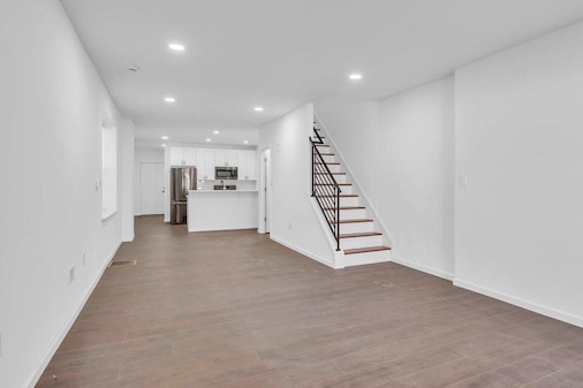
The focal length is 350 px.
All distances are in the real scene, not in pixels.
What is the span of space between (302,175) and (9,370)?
4.49 metres

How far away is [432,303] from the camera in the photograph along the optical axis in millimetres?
3399

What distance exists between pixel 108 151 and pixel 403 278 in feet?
16.4

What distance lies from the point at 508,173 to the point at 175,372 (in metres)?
3.30

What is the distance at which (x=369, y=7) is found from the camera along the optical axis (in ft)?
8.17

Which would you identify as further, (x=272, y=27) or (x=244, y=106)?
(x=244, y=106)

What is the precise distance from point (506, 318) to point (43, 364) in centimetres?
350

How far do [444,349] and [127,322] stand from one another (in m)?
2.60

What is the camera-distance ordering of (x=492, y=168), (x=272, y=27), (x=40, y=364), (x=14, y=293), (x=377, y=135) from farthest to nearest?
(x=377, y=135)
(x=492, y=168)
(x=272, y=27)
(x=40, y=364)
(x=14, y=293)

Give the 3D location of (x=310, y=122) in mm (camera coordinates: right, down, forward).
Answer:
(333, -1192, 5668)

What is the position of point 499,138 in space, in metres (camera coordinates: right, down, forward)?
(2.13, -0.57, 3.32)

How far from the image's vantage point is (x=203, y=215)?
357 inches

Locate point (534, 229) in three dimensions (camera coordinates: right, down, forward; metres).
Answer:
(2.25, 0.33, 3.03)

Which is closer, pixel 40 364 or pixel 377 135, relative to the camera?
pixel 40 364

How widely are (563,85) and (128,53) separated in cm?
409

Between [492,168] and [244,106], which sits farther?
[244,106]

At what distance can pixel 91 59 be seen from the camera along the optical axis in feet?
12.3

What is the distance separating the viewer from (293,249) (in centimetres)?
633

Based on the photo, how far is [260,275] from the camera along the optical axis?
4.60 meters

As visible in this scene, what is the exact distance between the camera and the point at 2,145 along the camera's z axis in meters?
1.73

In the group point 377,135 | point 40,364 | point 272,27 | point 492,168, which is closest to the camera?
point 40,364

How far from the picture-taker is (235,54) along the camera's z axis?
11.6ft

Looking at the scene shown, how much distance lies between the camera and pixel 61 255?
279 centimetres
